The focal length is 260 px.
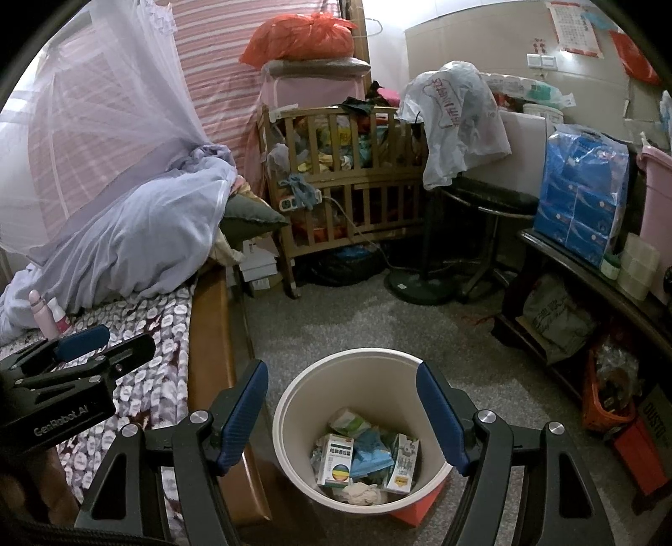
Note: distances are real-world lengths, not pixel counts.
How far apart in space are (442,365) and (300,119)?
3.397 ft

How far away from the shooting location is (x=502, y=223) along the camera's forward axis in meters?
0.956

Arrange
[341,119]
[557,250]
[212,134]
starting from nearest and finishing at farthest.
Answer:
[557,250] < [341,119] < [212,134]

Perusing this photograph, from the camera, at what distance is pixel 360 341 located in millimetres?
942

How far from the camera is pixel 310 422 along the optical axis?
422mm

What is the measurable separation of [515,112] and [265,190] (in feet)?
4.306

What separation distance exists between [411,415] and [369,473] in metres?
0.138

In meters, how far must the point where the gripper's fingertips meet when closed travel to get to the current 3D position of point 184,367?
0.260

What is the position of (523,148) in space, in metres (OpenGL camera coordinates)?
(0.693, 0.559, -0.658)

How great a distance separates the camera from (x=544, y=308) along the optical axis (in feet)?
2.124

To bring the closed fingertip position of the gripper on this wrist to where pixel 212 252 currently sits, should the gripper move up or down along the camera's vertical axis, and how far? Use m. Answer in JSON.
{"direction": "up", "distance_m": 0.128}

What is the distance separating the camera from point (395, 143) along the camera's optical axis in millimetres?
964

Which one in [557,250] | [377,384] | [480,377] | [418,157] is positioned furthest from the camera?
[418,157]

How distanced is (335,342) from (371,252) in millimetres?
476

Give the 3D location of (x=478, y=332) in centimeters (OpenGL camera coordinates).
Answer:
(55.6, -13.5, -91.5)

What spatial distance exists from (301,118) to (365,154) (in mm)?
308

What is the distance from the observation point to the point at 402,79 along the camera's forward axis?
1354mm

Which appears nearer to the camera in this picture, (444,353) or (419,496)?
(419,496)

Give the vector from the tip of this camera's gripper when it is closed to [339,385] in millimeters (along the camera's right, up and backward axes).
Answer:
(2, -118, -310)

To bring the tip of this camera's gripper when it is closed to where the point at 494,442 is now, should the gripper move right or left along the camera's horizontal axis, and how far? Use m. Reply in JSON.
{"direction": "right", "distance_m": 0.047}

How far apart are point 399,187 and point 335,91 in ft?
1.940

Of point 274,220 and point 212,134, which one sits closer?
point 274,220

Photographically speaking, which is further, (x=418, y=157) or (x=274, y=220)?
(x=418, y=157)

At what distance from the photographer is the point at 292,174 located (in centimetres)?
90.5

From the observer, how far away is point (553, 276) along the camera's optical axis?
0.622 m

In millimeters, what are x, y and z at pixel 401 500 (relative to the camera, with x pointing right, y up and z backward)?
(74, -235, -226)

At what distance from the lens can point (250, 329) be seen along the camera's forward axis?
103.7cm
